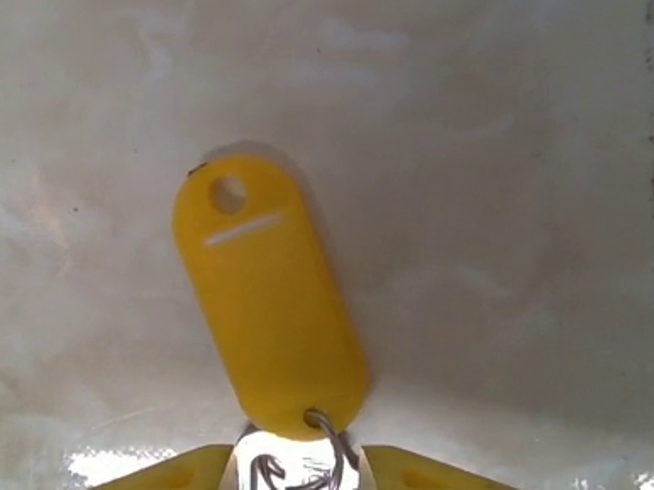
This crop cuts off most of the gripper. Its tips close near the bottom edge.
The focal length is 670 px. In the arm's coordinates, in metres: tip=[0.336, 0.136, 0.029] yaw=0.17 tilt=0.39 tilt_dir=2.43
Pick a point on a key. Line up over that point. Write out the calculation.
Key: at (270, 295)
Where the gripper would land: (325, 424)
Offset right in the image ≈ -0.008 m
Offset up in the image ≈ 0.022 m
Image right, in the arm's axes = (cos(yaw), sin(yaw)) = (cos(0.17), sin(0.17)) = (0.986, 0.169)
Image up, in the arm's axes = (-sin(yaw), cos(yaw)) = (-0.169, 0.986)
Move = offset right * image right + offset up * image up = -0.008 * (0.986, 0.169) + 0.022 * (-0.169, 0.986) = (-0.012, 0.020) m
New position = tip + move = (0.336, 0.136) + (-0.012, 0.020) = (0.324, 0.156) m
Length of the move = sqrt((-0.012)^2 + 0.020^2) = 0.023 m
Lined up already (within 0.02 m)? 0.023 >= 0.02, so no
